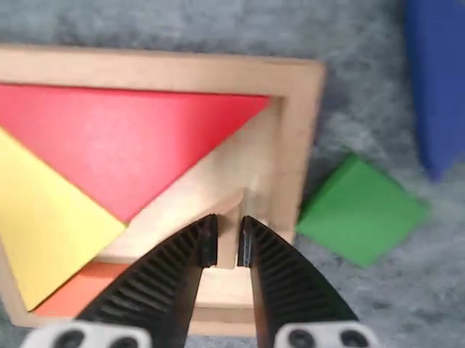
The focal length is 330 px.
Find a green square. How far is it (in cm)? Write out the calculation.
Location: (360, 214)
Edge pixels: (333, 252), (391, 179)
Span in the image = sqrt((391 - 333)^2 + (252 - 179)^2) = 93 px
True span: about 3.6 cm
Depth = focal length * true span / span in the image = 330 * 3.6 / 93 = 12.8 cm
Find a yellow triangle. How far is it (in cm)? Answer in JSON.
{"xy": [54, 228], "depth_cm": 12.6}
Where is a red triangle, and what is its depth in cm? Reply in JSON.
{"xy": [121, 144], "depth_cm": 11.0}
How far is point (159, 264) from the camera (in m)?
0.097
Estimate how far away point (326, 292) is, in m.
0.087
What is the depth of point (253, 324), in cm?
15.1
